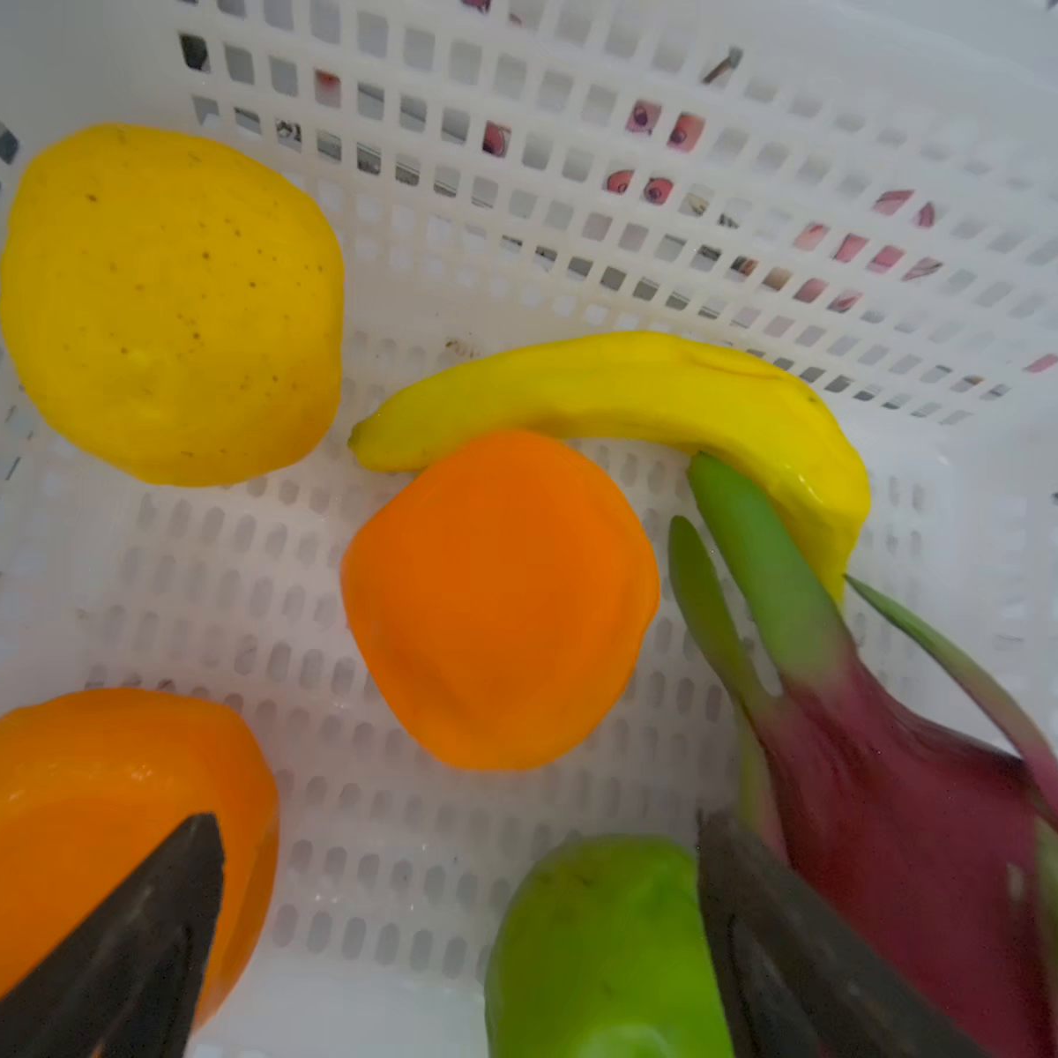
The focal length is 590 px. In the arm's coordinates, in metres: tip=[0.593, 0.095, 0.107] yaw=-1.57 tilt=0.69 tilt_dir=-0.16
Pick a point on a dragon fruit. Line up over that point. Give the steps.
Dragon fruit: pixel (955, 846)
Where the gripper would land: (427, 764)
Gap right in the image ≈ 0.096 m
Gap up in the image ≈ -0.006 m
Image right, in the arm's axes = (cos(yaw), sin(yaw)) = (cos(-1.57), sin(-1.57)) = (0.001, -1.000)
Image up, in the arm's axes = (-sin(yaw), cos(yaw)) = (1.000, 0.001)
Move = gap right × image right + gap up × image up = 0.096 × (0.001, -1.000) + (-0.006) × (1.000, 0.001) = (-0.006, -0.096) m
Goal = tip + move = (0.593, 0.095) + (-0.006, -0.096) = (0.587, -0.001) m
Length of the move = √((-0.006)² + (-0.096)²) = 0.096 m
Already lined up (within 0.02 m)? 0.096 ≥ 0.02, so no
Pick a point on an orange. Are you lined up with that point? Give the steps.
Orange: pixel (502, 570)
Where the gripper would land: (427, 764)
Gap right in the image ≈ 0.012 m
Gap up in the image ≈ 0.046 m
Image right, in the arm's axes = (cos(yaw), sin(yaw)) = (cos(-1.57), sin(-1.57)) = (0.001, -1.000)
Image up, in the arm's axes = (-sin(yaw), cos(yaw)) = (1.000, 0.001)
Move = gap right × image right + gap up × image up = 0.012 × (0.001, -1.000) + 0.046 × (1.000, 0.001) = (0.046, -0.012) m
Goal = tip + move = (0.593, 0.095) + (0.046, -0.012) = (0.639, 0.083) m
Length of the move = √(0.046² + (-0.012)²) = 0.048 m
Lined up (within 0.02 m)? 0.048 ≥ 0.02, so no
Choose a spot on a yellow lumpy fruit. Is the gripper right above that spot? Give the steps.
Yellow lumpy fruit: pixel (173, 277)
Where the gripper would land: (427, 764)
Gap right in the image ≈ -0.055 m
Gap up in the image ≈ 0.095 m
Image right, in the arm's axes = (cos(yaw), sin(yaw)) = (cos(-1.57), sin(-1.57)) = (0.001, -1.000)
Image up, in the arm's axes = (-sin(yaw), cos(yaw)) = (1.000, 0.001)
Move = gap right × image right + gap up × image up = -0.055 × (0.001, -1.000) + 0.095 × (1.000, 0.001) = (0.095, 0.055) m
Goal = tip + move = (0.593, 0.095) + (0.095, 0.055) = (0.688, 0.150) m
Length of the move = √(0.095² + 0.055²) = 0.110 m
Lined up (within 0.02 m)? 0.110 ≥ 0.02, so no
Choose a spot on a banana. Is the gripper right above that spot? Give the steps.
Banana: pixel (684, 394)
Where the gripper would land: (427, 764)
Gap right in the image ≈ 0.068 m
Gap up in the image ≈ 0.094 m
Image right, in the arm's axes = (cos(yaw), sin(yaw)) = (cos(-1.57), sin(-1.57)) = (0.001, -1.000)
Image up, in the arm's axes = (-sin(yaw), cos(yaw)) = (1.000, 0.001)
Move = gap right × image right + gap up × image up = 0.068 × (0.001, -1.000) + 0.094 × (1.000, 0.001) = (0.094, -0.068) m
Goal = tip + move = (0.593, 0.095) + (0.094, -0.068) = (0.687, 0.027) m
Length of the move = √(0.094² + (-0.068)²) = 0.116 m
Lined up (within 0.02 m)? 0.116 ≥ 0.02, so no
